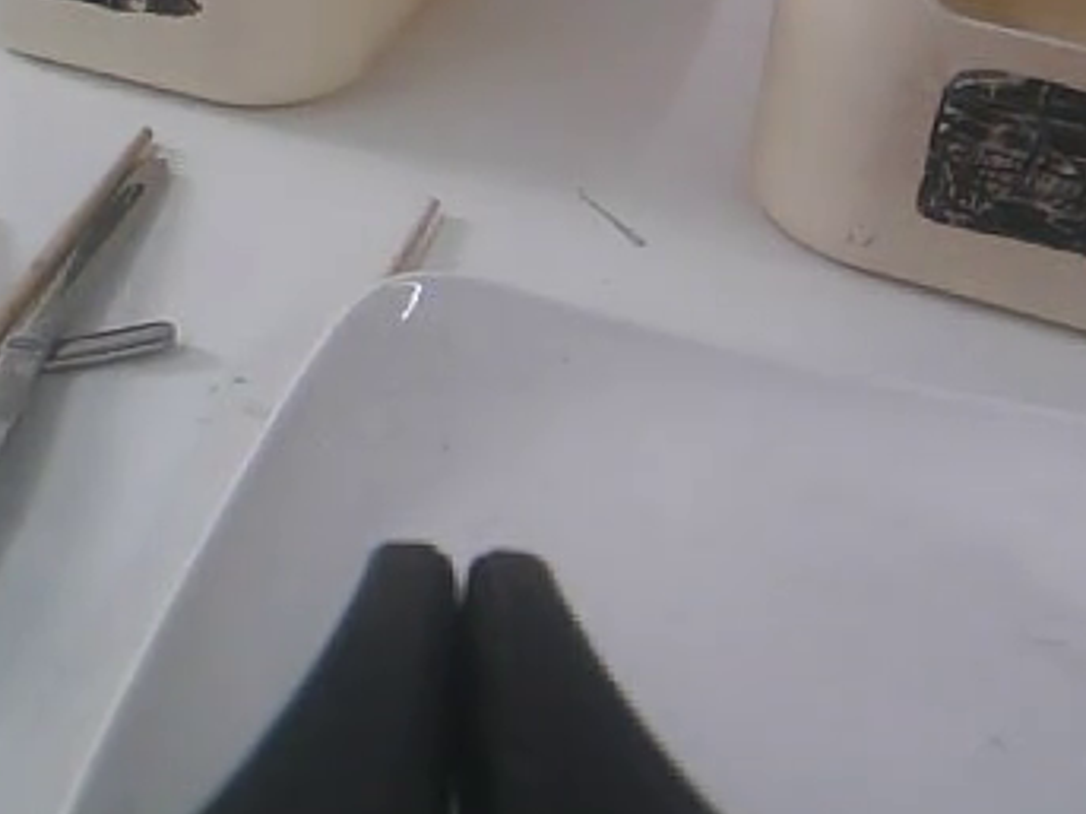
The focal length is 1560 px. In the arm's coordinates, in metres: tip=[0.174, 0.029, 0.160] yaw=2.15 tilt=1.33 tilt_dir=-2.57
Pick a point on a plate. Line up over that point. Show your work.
Plate: pixel (872, 619)
Going straight down, the gripper lands: below the image
Error right in the image ≈ 0.109 m
Error up in the image ≈ 0.168 m
Image right, in the arm's axes = (cos(yaw), sin(yaw)) = (cos(2.15), sin(2.15)) = (-0.547, 0.837)
Image up, in the arm's axes = (-sin(yaw), cos(yaw)) = (-0.837, -0.547)
Move = error right × image right + error up × image up = 0.109 × (-0.547, 0.837) + 0.168 × (-0.837, -0.547) = (-0.200, -0.001) m
Goal = tip + move = (0.174, 0.029) + (-0.200, -0.001) = (-0.026, 0.028) m
Length of the move = √((-0.200)² + (-0.001)²) = 0.200 m
Lined up to begin with (within 0.02 m)? 0.200 ≥ 0.02, so no
